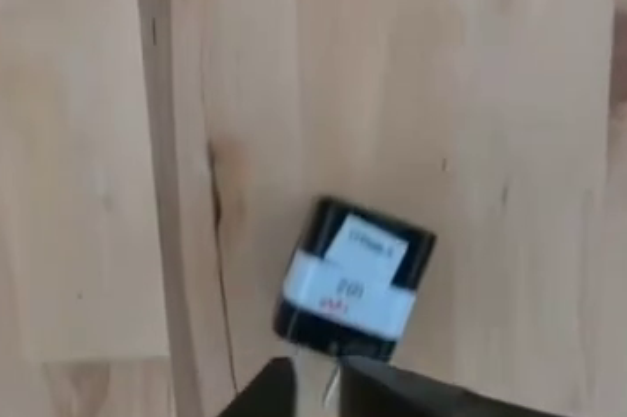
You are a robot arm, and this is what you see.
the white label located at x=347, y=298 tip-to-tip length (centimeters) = 3.3
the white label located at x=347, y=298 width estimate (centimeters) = 1.3
